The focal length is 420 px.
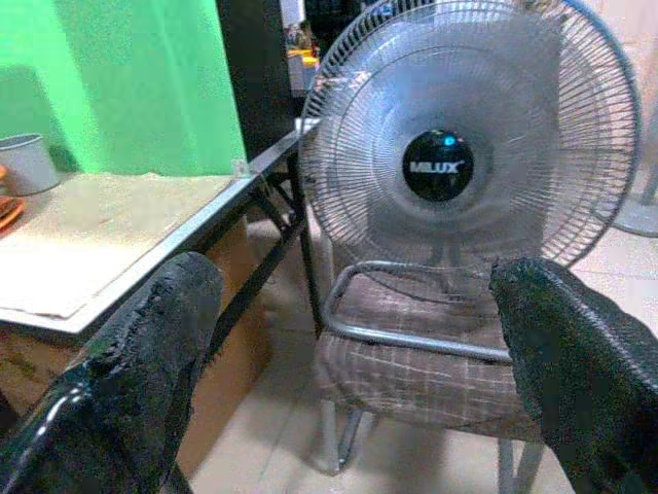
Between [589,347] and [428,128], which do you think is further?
[428,128]

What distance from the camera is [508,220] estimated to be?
0.52 metres

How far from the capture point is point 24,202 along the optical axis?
610mm

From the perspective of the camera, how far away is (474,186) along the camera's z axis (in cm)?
50.5

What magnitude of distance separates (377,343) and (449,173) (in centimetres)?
29.3

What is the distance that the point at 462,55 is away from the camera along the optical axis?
1.585ft

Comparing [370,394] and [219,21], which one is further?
[370,394]

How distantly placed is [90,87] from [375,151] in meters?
0.44

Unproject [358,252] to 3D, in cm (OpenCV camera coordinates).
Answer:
(4.3, 1.4, 63.6)

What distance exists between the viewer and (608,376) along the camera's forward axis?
63mm

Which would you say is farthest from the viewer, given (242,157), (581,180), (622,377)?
(242,157)

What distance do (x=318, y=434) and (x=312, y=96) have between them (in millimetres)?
739

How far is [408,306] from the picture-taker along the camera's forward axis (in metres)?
0.71

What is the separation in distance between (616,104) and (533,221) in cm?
15.0

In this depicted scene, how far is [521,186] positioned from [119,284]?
452 mm

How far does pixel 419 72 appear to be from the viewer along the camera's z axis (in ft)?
1.65

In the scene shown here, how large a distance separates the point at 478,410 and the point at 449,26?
1.634 feet

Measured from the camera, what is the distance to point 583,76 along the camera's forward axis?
0.45 meters

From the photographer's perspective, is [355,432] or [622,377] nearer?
[622,377]

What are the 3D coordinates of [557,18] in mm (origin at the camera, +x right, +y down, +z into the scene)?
(244, -242, 445)

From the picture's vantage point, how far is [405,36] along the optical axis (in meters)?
0.51

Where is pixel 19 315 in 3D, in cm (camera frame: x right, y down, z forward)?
(-26.9, 6.2, 35.9)

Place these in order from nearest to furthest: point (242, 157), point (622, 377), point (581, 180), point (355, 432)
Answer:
point (622, 377), point (581, 180), point (242, 157), point (355, 432)
